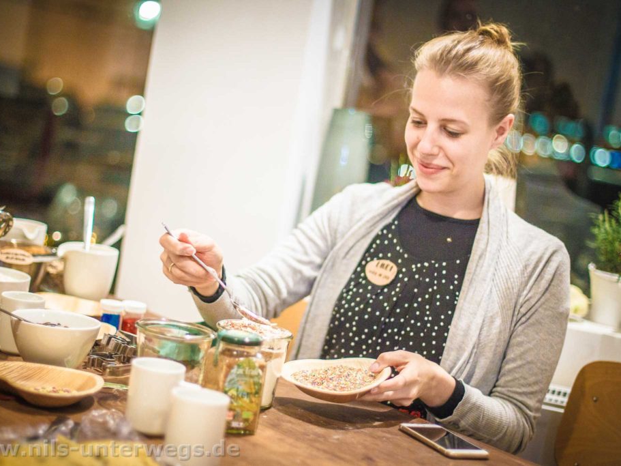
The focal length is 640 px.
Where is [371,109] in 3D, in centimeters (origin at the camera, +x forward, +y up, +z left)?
(315, 60, -30)

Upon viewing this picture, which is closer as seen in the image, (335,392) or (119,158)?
(335,392)

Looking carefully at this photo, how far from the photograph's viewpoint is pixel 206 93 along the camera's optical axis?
119 inches

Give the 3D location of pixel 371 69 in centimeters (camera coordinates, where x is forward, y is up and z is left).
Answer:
(320, 81, -30)

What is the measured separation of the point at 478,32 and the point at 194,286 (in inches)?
41.8

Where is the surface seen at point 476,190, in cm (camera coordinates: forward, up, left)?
(189, 13, -48)

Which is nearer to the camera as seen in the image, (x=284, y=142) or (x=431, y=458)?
(x=431, y=458)

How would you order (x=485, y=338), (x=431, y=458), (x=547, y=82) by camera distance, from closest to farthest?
(x=431, y=458), (x=485, y=338), (x=547, y=82)

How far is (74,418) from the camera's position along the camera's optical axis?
984 millimetres

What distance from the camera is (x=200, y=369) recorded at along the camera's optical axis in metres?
1.07

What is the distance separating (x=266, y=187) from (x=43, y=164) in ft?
5.80

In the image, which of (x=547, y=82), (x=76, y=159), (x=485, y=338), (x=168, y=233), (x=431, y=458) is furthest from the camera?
(x=76, y=159)

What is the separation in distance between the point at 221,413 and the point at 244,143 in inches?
83.1

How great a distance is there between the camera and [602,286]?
2.47 m

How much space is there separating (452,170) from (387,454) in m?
0.88

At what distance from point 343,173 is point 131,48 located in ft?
6.41

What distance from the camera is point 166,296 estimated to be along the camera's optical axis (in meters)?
3.06

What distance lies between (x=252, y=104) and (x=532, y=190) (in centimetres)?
128

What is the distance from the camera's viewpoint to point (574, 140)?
2767mm

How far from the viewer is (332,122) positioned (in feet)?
9.68

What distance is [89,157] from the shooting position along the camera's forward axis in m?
4.11

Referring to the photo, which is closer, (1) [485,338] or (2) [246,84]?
(1) [485,338]

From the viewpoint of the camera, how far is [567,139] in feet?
9.09
